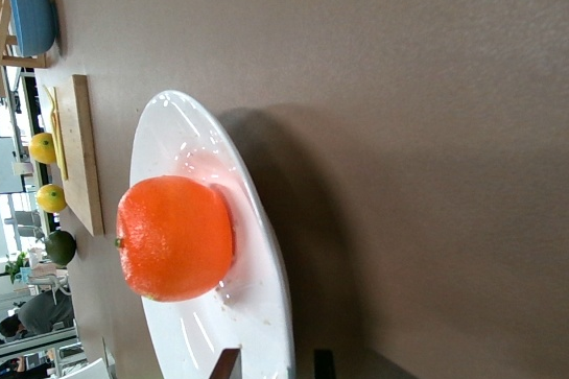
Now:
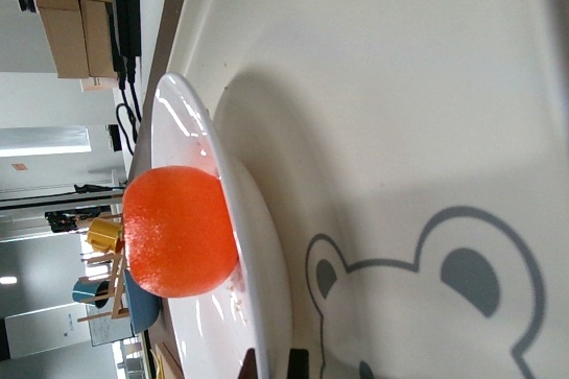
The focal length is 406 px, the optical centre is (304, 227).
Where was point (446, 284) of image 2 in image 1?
out of view
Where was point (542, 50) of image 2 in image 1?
out of view
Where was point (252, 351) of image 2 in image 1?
on the gripper
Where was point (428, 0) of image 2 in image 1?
out of view
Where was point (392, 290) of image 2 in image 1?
out of view
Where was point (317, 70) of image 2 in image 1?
out of view
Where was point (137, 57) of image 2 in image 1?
out of view
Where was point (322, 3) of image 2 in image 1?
out of view
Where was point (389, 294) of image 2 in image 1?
out of view
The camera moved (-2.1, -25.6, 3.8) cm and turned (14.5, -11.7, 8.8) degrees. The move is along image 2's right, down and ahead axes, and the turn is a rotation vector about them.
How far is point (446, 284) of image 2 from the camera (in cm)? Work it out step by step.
Match in image 1: out of view, so can't triangulate
Depth ≈ 10.0 cm
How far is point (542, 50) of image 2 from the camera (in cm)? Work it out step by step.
Match in image 1: out of view, so can't triangulate
Depth ≈ 7.1 cm
